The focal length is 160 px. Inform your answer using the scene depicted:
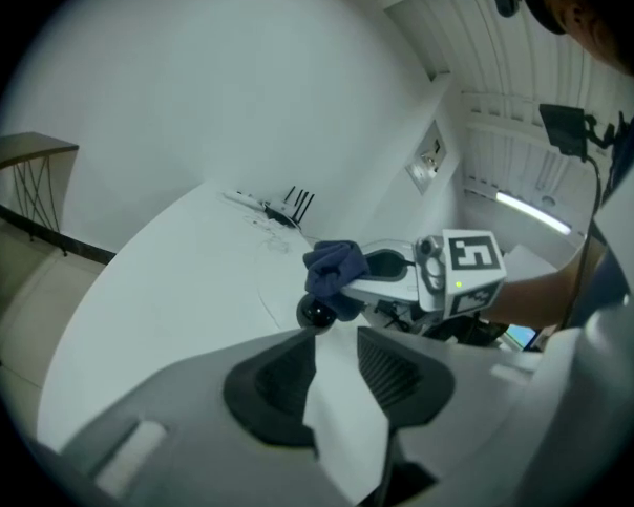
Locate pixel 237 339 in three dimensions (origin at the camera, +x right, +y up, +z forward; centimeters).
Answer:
(-12.6, -13.5, 22.0)

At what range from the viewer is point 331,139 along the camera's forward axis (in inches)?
38.08

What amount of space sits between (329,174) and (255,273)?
995 mm

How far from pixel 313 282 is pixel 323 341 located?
0.659ft

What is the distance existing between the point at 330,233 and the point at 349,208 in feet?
0.900

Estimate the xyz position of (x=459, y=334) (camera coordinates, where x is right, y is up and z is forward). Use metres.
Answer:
(1.083, -0.637, 0.868)

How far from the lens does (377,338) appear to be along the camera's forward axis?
0.297ft

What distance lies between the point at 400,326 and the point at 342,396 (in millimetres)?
2119

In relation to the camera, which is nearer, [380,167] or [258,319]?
[258,319]

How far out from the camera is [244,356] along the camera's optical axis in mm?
69

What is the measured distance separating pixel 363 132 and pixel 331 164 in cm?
37.5

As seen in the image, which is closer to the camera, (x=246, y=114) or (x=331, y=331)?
(x=331, y=331)

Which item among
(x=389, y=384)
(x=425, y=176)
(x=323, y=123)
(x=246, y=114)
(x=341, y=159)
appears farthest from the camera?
(x=425, y=176)

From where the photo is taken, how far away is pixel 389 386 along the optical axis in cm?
6.9

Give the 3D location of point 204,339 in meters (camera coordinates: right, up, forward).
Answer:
(-0.165, -0.124, 0.189)

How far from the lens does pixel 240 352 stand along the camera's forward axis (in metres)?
0.072

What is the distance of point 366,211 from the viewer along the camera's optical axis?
4.003 ft

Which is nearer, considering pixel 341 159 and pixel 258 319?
pixel 258 319

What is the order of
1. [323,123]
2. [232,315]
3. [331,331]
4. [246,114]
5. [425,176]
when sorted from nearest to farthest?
[232,315]
[331,331]
[246,114]
[323,123]
[425,176]

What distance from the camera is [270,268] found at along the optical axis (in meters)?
0.447

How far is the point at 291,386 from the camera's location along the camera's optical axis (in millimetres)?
80

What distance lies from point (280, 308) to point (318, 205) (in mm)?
1009

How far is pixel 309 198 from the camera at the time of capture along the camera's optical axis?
929 millimetres
